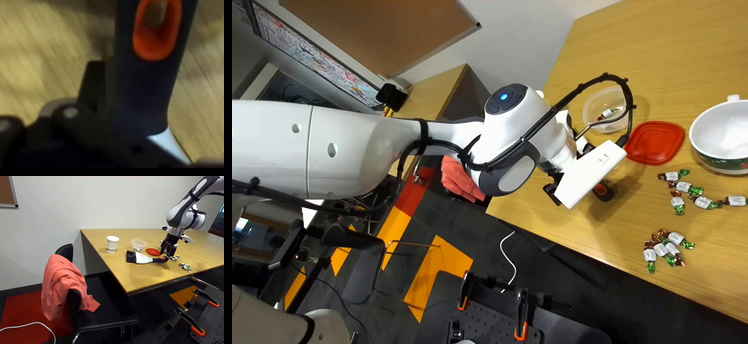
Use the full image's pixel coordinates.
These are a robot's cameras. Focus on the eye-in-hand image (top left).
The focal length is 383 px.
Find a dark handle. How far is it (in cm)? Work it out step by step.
Pixel: (143, 89)
Edge pixels: (114, 35), (183, 51)
Apparent size = √((183 − 114)² + (51 − 35)²) = 71 px
Real size ≈ 3.5 cm
Depth = focal length × real size / apparent size = 383 × 3.5 / 71 = 18.9 cm
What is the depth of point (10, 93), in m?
0.231
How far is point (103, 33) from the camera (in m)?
0.217
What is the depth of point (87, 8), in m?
0.211
